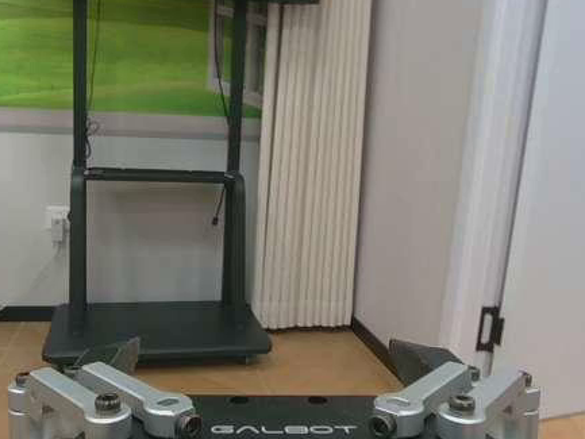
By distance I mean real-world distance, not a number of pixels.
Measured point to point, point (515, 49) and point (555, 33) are 0.11 meters apart.
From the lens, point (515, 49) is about 1.35 meters away.
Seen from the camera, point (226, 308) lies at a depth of 1.96 meters.
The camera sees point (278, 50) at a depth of 1.83 meters.
